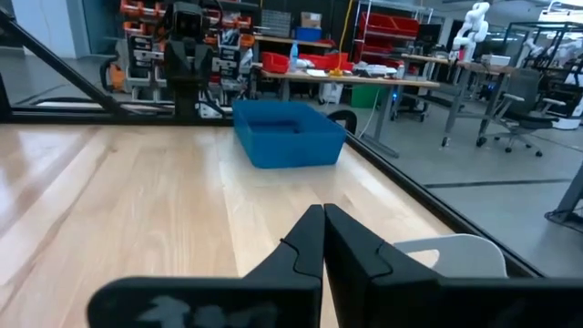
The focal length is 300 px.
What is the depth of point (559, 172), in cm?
301.3
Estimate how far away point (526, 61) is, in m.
3.753
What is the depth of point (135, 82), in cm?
207.3
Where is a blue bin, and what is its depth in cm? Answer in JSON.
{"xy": [308, 35], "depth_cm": 392.5}
